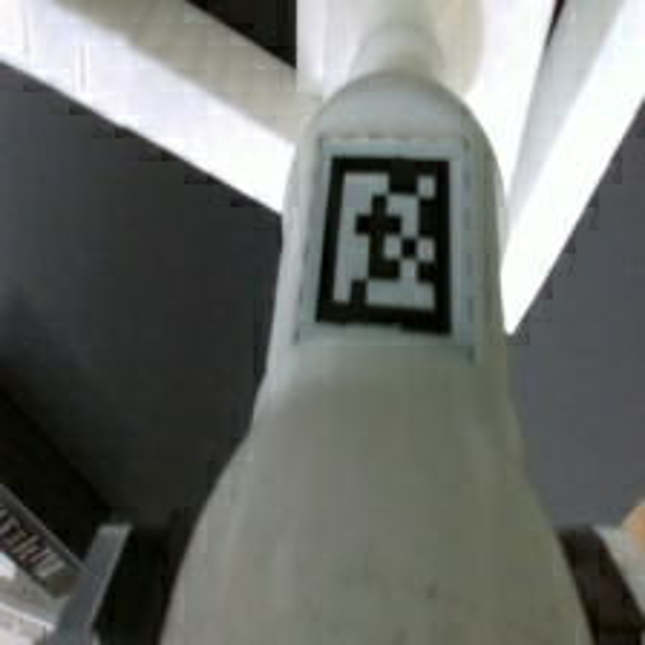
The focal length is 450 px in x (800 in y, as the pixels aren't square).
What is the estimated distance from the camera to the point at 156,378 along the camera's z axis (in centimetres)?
27.9

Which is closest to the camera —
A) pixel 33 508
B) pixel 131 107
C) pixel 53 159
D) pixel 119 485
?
pixel 131 107

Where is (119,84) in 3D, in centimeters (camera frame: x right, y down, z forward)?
(-7.6, -4.8, 16.7)

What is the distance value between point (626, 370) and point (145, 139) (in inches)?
10.09

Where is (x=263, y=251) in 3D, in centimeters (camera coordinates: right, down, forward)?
(-3.3, -1.9, 23.3)

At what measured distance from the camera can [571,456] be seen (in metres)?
0.28

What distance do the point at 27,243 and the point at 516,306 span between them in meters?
0.25

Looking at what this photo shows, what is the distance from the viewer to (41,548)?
316 millimetres

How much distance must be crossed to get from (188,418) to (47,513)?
0.349ft

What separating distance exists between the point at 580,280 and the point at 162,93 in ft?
0.65

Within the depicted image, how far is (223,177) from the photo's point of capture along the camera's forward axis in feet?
0.59

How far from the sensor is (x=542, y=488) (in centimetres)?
29.4

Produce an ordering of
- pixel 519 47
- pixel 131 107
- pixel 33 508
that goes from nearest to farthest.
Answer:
pixel 519 47 → pixel 131 107 → pixel 33 508

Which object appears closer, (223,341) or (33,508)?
(223,341)

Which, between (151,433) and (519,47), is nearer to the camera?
(519,47)

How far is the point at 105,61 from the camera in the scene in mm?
164

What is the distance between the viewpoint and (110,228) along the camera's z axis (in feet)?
0.77

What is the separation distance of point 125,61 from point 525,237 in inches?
6.10

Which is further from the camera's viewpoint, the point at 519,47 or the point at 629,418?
the point at 629,418

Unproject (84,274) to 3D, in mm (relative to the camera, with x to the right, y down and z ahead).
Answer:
(-132, -13, 249)

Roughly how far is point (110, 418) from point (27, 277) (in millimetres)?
72

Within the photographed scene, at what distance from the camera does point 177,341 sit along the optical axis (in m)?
0.26

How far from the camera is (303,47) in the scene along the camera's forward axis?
17.8cm
